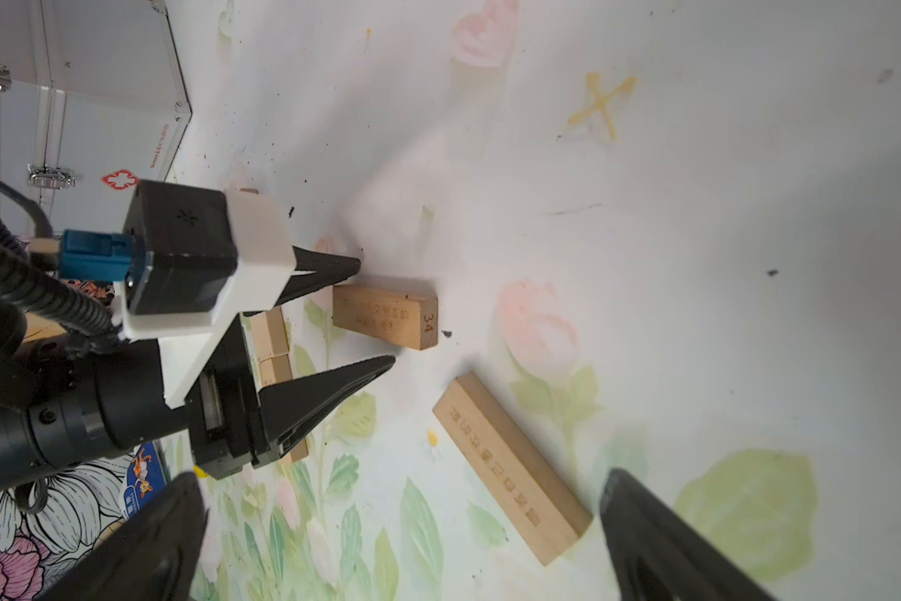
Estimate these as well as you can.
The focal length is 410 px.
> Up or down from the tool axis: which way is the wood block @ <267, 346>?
down
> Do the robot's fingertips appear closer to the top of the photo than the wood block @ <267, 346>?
no
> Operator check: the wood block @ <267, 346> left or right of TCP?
left
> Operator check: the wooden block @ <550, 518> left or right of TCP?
right
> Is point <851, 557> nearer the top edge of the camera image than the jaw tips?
no
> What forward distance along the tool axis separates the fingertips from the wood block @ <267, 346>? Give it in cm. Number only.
19.7
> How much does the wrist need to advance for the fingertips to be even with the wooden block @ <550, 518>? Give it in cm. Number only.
4.2
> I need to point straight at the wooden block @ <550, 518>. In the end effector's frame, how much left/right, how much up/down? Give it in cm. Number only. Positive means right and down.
(6.1, 7.7)
